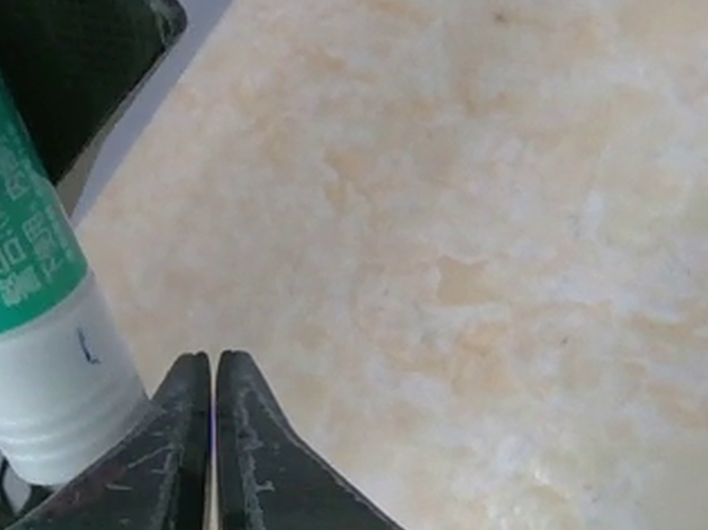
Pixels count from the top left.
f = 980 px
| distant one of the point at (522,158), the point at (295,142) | the point at (295,142) |
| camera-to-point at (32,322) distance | 106 mm |
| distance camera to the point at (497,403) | 493 mm |
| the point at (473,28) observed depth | 602 mm |
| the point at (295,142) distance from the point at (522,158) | 167 mm |
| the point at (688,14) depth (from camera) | 525 mm |
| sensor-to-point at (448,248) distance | 546 mm |
